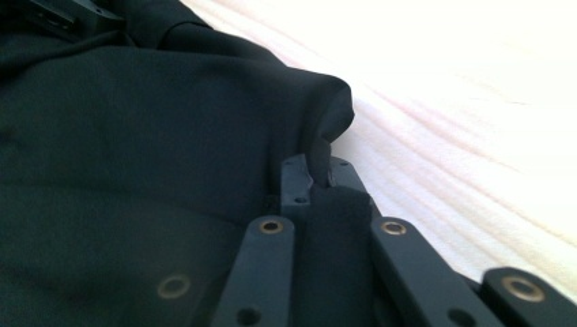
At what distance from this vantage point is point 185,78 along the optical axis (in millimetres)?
134

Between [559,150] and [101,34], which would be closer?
[559,150]

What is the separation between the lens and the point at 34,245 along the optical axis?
0.095 m

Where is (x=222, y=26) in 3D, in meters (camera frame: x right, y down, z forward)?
(-0.039, -0.084, 0.180)

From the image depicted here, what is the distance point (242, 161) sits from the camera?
108mm

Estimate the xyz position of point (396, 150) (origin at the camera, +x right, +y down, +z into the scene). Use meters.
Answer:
(0.046, -0.006, 0.123)

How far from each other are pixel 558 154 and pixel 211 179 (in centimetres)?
13.4

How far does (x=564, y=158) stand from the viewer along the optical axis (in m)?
0.114

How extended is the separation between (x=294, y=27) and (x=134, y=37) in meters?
0.092

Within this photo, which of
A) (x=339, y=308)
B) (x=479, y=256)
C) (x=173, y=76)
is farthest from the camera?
(x=173, y=76)

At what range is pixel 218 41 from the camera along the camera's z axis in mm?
154

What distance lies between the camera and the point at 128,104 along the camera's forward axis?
5.08 inches

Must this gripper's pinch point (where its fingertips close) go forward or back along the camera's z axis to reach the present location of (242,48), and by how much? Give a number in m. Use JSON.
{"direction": "forward", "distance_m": 0.040}

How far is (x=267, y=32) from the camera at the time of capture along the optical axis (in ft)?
0.562

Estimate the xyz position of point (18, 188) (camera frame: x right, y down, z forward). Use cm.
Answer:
(-10.0, 0.9, 10.9)

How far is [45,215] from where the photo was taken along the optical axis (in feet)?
0.328

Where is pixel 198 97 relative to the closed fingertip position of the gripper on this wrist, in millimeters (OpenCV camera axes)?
(-48, -37, 17)

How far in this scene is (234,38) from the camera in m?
0.154

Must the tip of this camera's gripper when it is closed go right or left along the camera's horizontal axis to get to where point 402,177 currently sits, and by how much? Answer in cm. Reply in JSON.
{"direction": "right", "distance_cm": 3.7}

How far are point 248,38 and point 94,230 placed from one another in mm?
127

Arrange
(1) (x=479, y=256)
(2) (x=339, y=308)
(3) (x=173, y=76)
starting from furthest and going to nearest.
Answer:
(3) (x=173, y=76) > (1) (x=479, y=256) > (2) (x=339, y=308)

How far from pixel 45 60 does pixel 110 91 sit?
0.058 m

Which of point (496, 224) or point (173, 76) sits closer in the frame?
point (496, 224)

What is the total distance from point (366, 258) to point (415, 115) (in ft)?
0.282

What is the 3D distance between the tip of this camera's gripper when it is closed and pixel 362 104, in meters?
0.051

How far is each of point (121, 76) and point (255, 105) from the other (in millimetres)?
68

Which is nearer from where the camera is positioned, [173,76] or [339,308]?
[339,308]
